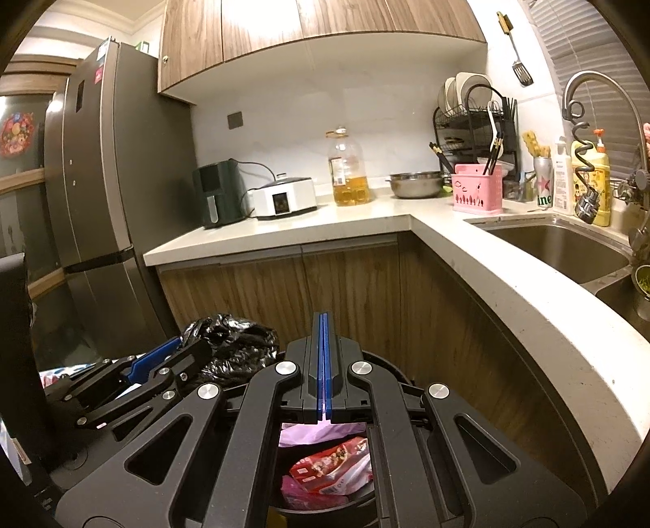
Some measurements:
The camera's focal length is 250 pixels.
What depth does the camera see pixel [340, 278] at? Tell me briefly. The camera depth at pixel [340, 278] is 779 mm.
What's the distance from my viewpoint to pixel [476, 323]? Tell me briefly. Pixel [476, 323] is at a depth of 354 mm.
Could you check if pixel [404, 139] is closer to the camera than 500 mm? No
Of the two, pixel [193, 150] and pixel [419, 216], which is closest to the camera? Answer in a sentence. In the comparison between pixel [193, 150] and pixel [419, 216], the closer to the camera is pixel [419, 216].
